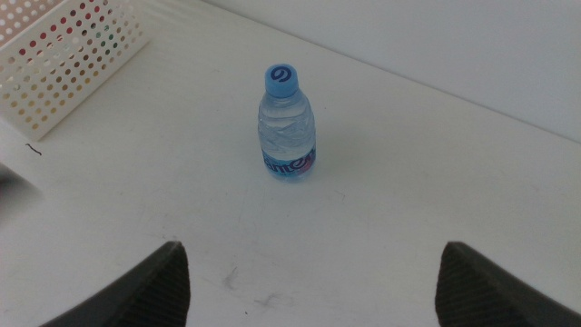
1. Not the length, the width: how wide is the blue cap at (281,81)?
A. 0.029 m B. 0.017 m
A
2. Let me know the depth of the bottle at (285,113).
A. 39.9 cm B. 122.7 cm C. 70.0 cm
A
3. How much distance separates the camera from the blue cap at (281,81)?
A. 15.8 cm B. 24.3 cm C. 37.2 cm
C
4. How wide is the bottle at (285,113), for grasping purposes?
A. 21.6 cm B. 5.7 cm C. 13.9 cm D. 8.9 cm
B
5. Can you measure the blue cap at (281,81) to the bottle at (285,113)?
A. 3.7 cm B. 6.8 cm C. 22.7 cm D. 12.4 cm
A
